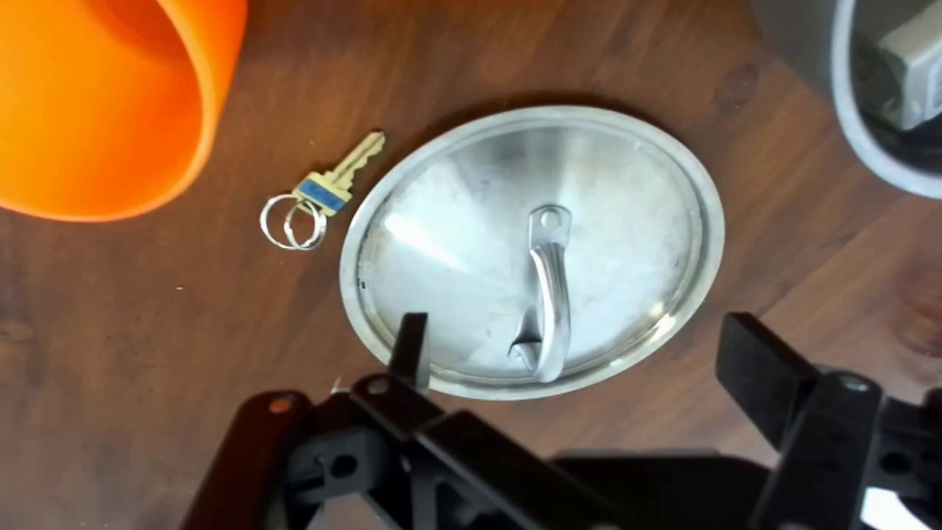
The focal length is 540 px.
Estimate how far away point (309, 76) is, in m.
0.20
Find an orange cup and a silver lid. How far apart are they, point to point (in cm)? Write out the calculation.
Orange cup: pixel (110, 110), depth ≈ 16.4 cm
Silver lid: pixel (464, 249), depth ≈ 26.1 cm
Offset across the image ≈ 11.3 cm
Depth offset = 26.1 - 16.4 = 9.7 cm
Straight-line distance = √(offset across the image² + depth offset²) = √(11.3² + 9.7²) = 14.9 cm
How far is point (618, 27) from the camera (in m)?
0.20
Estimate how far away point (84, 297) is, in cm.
26.0
